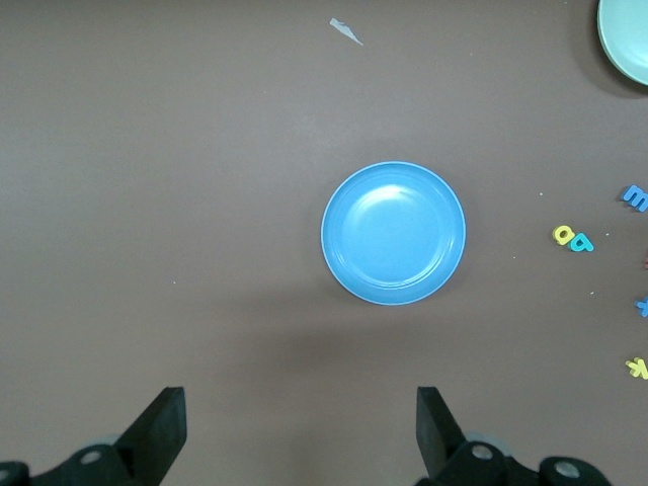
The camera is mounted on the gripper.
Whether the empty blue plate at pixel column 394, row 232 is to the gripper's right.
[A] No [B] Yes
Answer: [B] Yes
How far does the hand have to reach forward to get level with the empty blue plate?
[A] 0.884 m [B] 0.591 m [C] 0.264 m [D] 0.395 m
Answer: [D] 0.395 m
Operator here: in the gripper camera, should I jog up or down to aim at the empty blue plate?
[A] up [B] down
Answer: [A] up
